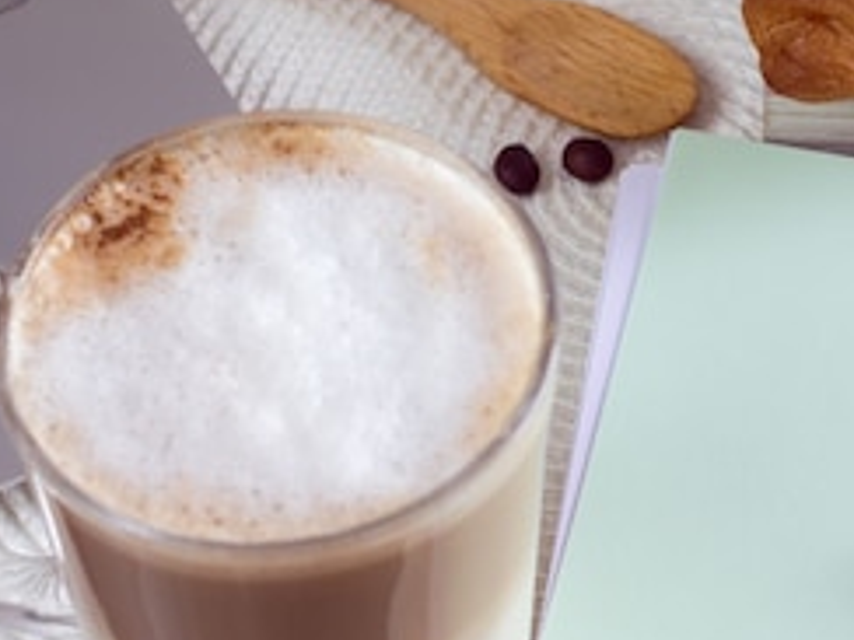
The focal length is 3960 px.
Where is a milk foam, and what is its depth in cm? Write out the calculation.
Pixel: (274, 337)
Edges: (8, 372), (533, 295)
Apparent size = sqrt((533 - 8)^2 + (372 - 295)^2) = 531 px
Physical size ≈ 7.6 cm
Distance from the camera = focal length * physical size / apparent size = 3960 * 7.6 / 531 = 56.7 cm
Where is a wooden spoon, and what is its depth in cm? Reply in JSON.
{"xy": [463, 12], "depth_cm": 73.1}
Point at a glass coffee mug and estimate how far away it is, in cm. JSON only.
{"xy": [257, 473], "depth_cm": 55.5}
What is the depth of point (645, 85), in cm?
71.9
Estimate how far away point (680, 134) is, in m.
0.706
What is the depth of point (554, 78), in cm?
72.1
